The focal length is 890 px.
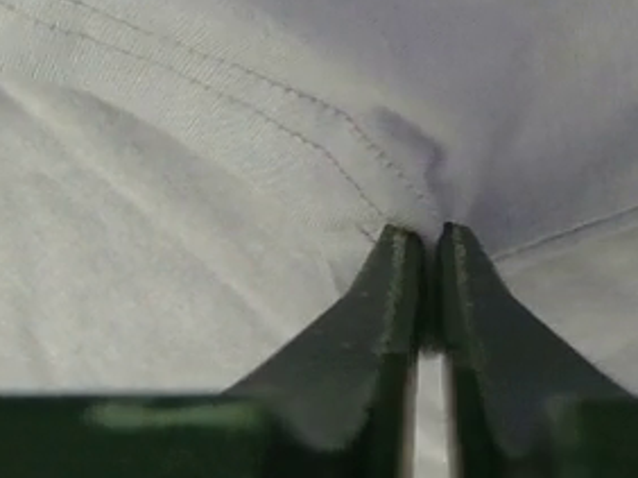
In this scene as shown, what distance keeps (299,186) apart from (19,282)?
0.07m

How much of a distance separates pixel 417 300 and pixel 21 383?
0.10 meters

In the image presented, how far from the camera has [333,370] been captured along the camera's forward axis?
90 mm

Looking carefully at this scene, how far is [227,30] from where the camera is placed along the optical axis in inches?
6.23

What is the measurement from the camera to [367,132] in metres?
0.16

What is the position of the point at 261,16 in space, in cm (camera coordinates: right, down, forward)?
(-1.0, -3.9, 15.5)

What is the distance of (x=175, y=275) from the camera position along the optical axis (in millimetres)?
179

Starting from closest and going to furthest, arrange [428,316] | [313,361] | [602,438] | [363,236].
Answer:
1. [602,438]
2. [313,361]
3. [428,316]
4. [363,236]

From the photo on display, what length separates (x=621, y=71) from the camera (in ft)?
0.47

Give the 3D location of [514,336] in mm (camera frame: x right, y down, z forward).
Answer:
(22, 11, 98)

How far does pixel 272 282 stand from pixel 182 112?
36 millimetres

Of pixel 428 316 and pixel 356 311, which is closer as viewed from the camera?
pixel 356 311

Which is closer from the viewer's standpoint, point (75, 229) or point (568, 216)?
point (568, 216)

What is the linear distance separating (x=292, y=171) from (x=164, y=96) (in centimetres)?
2.8

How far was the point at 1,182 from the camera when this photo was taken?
0.18 meters

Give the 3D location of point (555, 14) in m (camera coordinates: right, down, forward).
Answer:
(0.039, -0.037, 0.142)

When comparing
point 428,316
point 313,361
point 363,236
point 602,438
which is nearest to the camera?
point 602,438

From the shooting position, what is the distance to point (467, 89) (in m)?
0.15

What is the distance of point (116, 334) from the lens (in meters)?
0.19

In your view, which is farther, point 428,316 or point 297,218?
point 297,218

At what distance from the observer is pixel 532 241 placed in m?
0.16

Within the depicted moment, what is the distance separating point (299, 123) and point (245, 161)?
13mm
